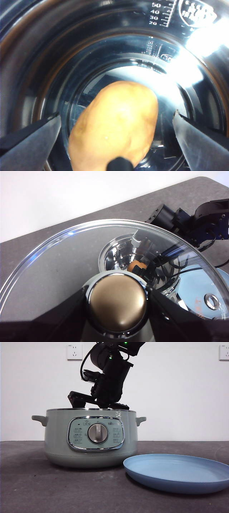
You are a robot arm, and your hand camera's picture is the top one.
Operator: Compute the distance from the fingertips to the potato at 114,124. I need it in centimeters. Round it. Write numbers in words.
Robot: Three centimetres
